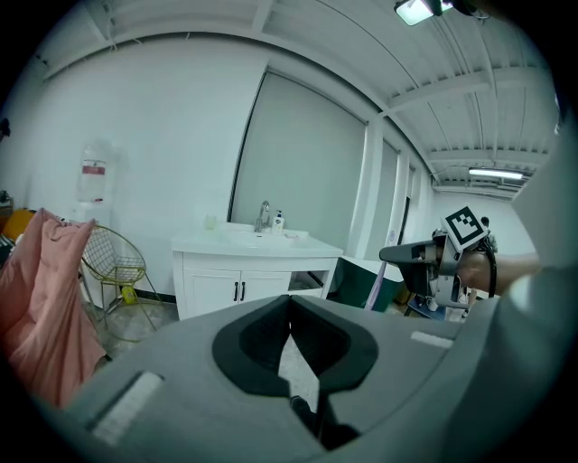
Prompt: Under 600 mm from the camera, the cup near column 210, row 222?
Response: No

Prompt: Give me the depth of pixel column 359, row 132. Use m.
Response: 1.594 m

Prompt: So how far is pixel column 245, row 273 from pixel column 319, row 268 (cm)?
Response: 46.7 cm

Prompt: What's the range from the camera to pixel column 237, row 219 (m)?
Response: 1.186 m

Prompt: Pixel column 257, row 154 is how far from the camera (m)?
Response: 1.149 m

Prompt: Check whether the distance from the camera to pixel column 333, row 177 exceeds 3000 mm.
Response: No

